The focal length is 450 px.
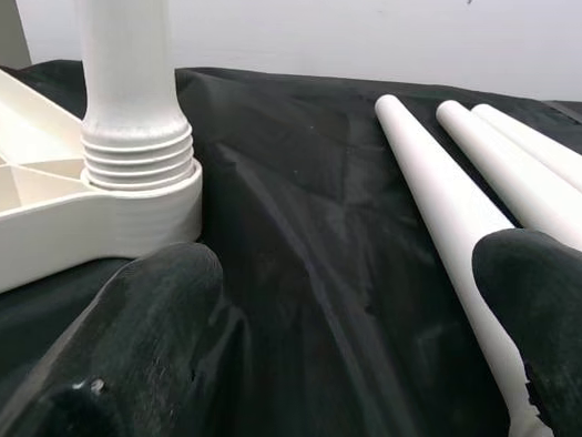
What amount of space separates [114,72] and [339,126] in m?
0.23

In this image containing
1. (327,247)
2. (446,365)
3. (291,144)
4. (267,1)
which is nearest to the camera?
(446,365)

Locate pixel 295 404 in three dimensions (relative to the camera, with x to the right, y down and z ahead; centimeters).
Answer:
(0.1, 5.7, 14.0)

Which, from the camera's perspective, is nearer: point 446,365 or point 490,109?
point 446,365

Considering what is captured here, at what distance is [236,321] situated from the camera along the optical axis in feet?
0.56

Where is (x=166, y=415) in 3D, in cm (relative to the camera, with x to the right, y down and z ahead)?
(-2.0, 3.1, 7.2)

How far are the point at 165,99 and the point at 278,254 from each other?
0.08 m

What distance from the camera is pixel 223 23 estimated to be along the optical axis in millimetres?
514

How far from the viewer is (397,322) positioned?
171 mm

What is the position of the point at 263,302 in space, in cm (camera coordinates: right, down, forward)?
(-1.1, 3.3, 17.9)

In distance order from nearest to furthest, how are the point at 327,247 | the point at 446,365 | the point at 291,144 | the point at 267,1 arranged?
the point at 446,365, the point at 327,247, the point at 291,144, the point at 267,1

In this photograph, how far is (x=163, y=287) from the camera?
7.4 cm

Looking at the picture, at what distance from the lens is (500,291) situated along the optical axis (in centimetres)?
8.9

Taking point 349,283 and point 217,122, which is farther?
point 217,122

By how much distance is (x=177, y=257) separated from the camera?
0.281 ft

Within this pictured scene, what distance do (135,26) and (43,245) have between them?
92 millimetres

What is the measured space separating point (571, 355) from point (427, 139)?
0.25 metres

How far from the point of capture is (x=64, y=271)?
7.64 inches

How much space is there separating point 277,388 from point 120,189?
0.359 ft

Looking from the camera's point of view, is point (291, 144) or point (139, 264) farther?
point (291, 144)

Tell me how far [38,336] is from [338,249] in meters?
0.13

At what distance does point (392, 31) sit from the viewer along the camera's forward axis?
507 millimetres

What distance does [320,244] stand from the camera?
21.3cm
